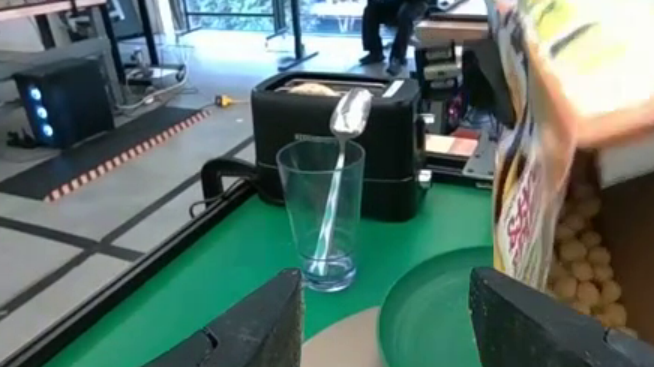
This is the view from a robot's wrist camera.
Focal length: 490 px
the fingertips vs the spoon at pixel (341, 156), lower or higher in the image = lower
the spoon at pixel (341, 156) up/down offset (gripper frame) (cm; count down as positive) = 6.9
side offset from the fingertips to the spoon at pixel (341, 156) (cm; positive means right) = -1.3
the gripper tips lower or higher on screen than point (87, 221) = lower
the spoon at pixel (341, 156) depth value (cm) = 50.7
